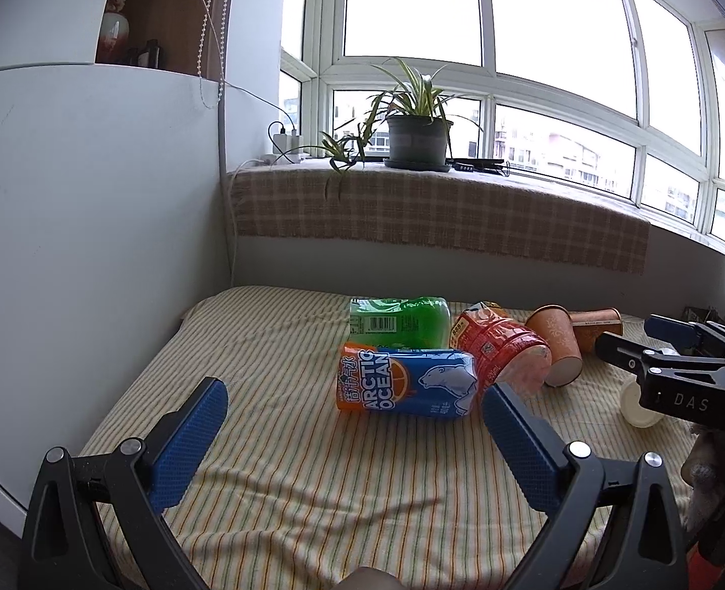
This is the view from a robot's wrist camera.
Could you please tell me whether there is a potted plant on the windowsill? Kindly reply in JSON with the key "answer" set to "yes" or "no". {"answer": "yes"}
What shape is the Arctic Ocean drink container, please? Roughly cylindrical
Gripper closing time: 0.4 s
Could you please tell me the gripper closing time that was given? 0.4 s
what depth is the orange cups @ <555, 341> at The orange cups @ <555, 341> sit 30.6 cm from the camera.
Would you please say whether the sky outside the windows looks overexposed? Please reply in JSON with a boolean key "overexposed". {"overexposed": true}
How far off is the blue Arctic Ocean bottle @ <406, 382> from the orange cups @ <555, 341>? The Euclidean distance from the orange cups @ <555, 341> to the blue Arctic Ocean bottle @ <406, 382> measures 19.3 cm.
